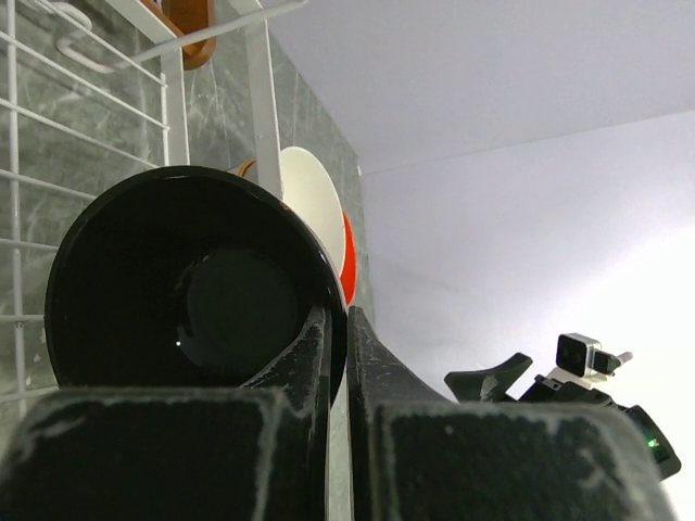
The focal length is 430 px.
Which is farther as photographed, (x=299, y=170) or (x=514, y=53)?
(x=514, y=53)

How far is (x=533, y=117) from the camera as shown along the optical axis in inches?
31.08

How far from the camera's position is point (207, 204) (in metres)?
0.161

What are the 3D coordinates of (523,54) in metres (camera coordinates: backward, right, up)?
(-0.610, 0.257, 0.302)

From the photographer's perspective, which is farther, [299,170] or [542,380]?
[542,380]

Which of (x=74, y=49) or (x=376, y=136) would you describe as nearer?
(x=74, y=49)

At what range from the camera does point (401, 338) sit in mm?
888

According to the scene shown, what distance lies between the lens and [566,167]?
849 mm

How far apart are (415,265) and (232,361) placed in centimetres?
74.6

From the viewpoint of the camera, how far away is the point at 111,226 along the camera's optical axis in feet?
0.502

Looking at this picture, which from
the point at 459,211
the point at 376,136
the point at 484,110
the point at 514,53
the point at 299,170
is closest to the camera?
the point at 299,170

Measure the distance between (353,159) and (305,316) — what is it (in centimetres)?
74.5

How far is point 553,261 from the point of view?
826 mm

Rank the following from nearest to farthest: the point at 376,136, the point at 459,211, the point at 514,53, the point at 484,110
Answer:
the point at 514,53
the point at 484,110
the point at 376,136
the point at 459,211

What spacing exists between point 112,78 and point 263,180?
136 millimetres

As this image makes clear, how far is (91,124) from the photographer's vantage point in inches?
9.70

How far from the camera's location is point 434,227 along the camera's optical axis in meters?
0.909

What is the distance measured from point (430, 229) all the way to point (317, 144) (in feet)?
1.150

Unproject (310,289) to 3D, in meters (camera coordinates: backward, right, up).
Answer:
(-0.180, -0.015, -0.011)

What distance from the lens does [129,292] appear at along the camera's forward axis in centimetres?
17.3

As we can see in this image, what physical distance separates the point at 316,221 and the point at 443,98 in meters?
0.462

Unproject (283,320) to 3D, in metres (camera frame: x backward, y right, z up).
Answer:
(-0.188, -0.027, -0.025)

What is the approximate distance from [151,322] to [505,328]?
768 mm
